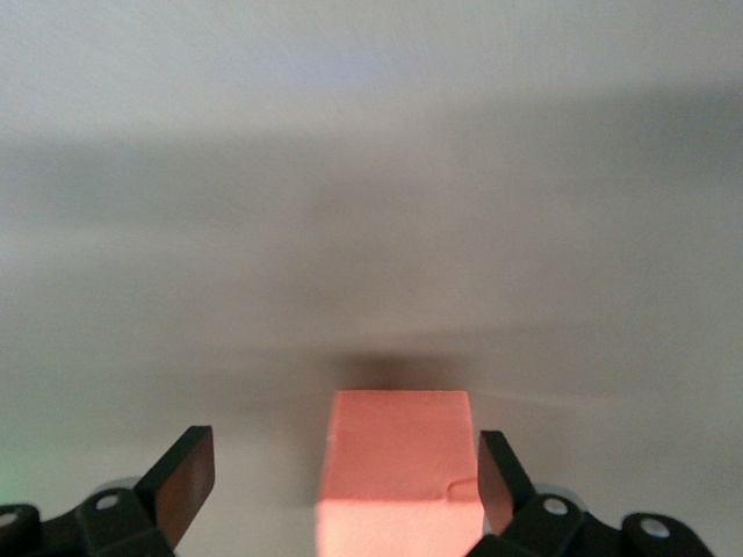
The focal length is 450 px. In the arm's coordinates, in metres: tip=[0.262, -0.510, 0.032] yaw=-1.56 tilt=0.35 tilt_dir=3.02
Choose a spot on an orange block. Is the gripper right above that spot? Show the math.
Orange block: pixel (397, 469)
Spot straight below the gripper: (356, 376)
Offset right in the image ≈ 0.018 m
Offset up in the image ≈ -0.009 m
Image right, in the arm's axes = (cos(yaw), sin(yaw)) = (cos(-1.56), sin(-1.56)) = (0.011, -1.000)
Image up, in the arm's axes = (-sin(yaw), cos(yaw)) = (1.000, 0.011)
Move = offset right × image right + offset up × image up = 0.018 × (0.011, -1.000) + (-0.009) × (1.000, 0.011) = (-0.009, -0.018) m
Target = tip + move = (0.262, -0.510) + (-0.009, -0.018) = (0.253, -0.528) m
Length of the move = √((-0.009)² + (-0.018)²) = 0.02012 m
Lined up (within 0.02 m)? 0.02012 ≥ 0.02, so no
